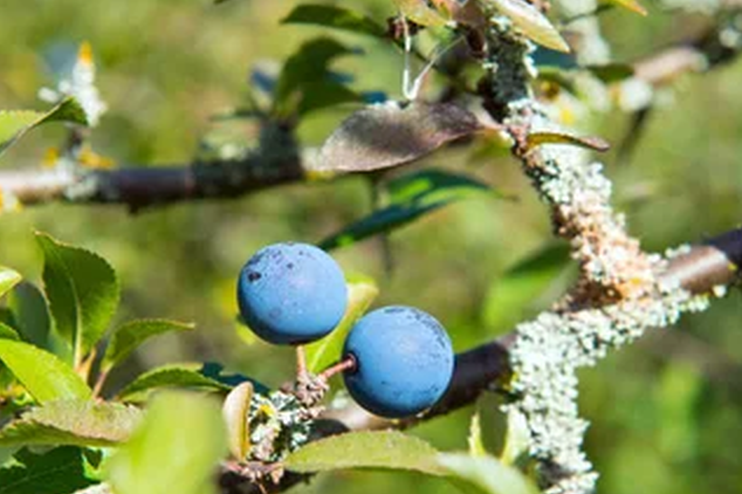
- In the real world, how wide is the blue berry at (x=291, y=293)?
(A) 0.013 meters
(B) 0.054 meters
(C) 0.027 meters
- (A) 0.013 meters
- Give the true size of the berry cluster at (x=371, y=347) along its longest axis.
(A) 0.028 meters
(B) 0.006 meters
(C) 0.013 meters
- (A) 0.028 meters
